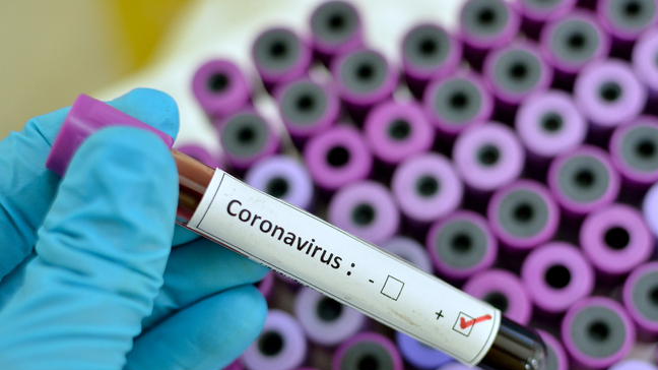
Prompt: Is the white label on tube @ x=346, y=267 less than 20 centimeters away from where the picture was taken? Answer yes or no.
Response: Yes.

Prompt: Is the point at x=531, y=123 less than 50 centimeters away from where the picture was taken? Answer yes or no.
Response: Yes.

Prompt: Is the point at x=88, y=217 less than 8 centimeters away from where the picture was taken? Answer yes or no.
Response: No.

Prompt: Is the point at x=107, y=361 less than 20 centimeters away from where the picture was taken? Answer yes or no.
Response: Yes.

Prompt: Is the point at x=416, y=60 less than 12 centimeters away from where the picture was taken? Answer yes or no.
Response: No.

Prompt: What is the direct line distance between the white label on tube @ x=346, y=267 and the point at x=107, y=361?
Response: I'd say 4.4 centimeters.

